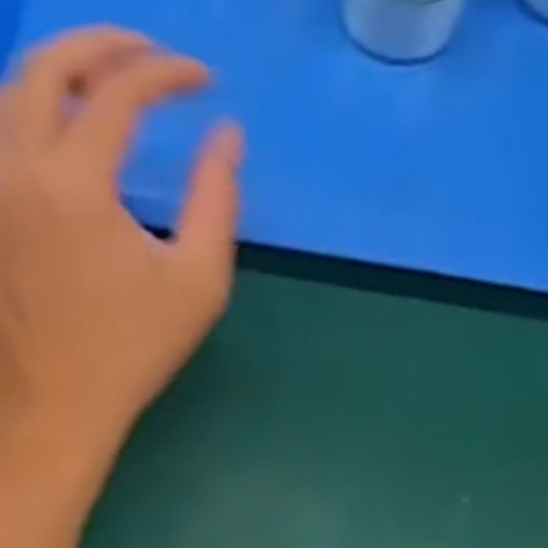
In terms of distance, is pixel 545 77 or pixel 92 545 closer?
pixel 92 545

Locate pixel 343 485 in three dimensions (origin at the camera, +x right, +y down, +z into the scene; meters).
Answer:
(0.029, 0.087, 0.472)

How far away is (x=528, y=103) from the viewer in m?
0.546

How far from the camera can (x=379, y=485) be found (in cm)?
46.9

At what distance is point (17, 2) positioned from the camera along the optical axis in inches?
20.05

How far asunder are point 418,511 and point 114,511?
126 millimetres

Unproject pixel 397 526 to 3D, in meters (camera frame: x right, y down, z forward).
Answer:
(0.050, 0.102, 0.464)

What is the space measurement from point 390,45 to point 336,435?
0.178 m

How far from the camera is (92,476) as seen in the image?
372mm

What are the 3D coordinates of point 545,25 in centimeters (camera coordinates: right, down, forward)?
(12.5, -11.5, 54.2)

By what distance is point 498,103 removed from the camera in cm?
54.9

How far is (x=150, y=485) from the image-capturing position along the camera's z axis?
47.9 centimetres

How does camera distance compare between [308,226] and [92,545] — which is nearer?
[92,545]

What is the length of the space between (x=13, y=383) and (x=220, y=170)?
0.102 meters

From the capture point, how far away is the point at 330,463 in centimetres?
47.4

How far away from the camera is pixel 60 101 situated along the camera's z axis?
37.8cm

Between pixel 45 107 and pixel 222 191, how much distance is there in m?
0.067

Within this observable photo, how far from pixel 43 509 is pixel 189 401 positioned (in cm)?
12.8

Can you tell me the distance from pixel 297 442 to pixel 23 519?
0.146m

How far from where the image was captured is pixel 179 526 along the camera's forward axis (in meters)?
0.475
